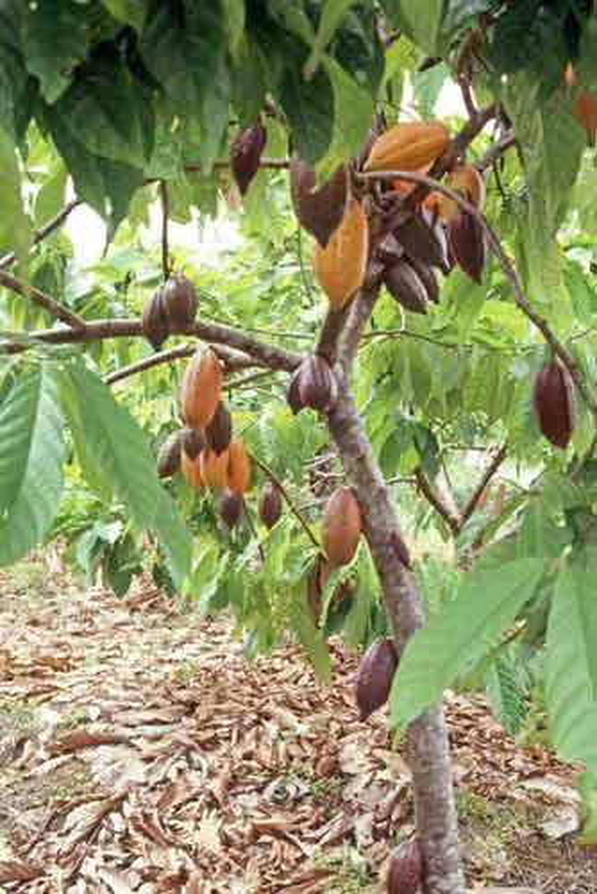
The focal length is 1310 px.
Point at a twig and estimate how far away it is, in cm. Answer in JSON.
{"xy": [165, 227], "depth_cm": 230.5}
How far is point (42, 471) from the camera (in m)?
1.492
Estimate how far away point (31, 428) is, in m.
1.516
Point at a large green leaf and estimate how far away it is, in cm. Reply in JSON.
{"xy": [122, 462], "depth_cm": 156.2}
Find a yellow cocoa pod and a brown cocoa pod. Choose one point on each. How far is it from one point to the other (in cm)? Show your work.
Yellow cocoa pod: pixel (344, 258), depth ≈ 210.1 cm
Brown cocoa pod: pixel (554, 403), depth ≈ 221.1 cm
Gap across the image ≈ 42.8 cm
Depth gap = 221.1 - 210.1 = 11.0 cm
Straight-line distance = sqrt(gap across the image^2 + depth gap^2) = sqrt(42.8^2 + 11.0^2) = 44.2 cm
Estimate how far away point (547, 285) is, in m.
2.136
